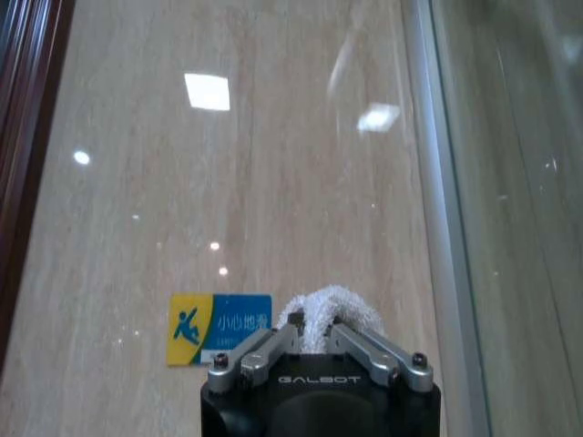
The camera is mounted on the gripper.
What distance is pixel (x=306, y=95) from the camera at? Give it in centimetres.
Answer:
43.1 centimeters
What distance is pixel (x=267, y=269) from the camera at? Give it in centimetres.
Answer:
36.5 centimeters
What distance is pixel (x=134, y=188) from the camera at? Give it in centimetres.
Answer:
36.1 centimeters
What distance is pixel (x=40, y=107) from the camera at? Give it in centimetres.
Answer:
35.1 centimeters
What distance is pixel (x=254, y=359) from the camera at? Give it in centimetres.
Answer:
13.4 centimeters
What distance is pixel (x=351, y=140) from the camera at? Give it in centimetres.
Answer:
42.7 centimeters
